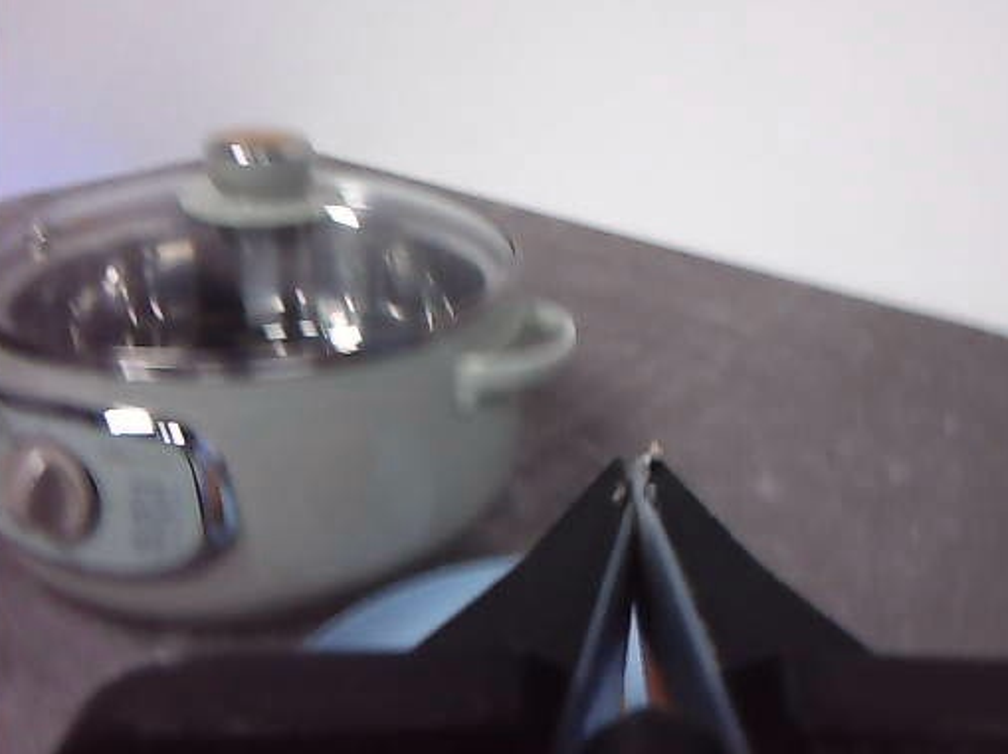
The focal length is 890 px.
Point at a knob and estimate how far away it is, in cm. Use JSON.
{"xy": [46, 481], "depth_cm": 32.7}
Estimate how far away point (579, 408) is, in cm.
58.9
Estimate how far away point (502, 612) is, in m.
0.086
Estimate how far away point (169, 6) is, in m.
1.108
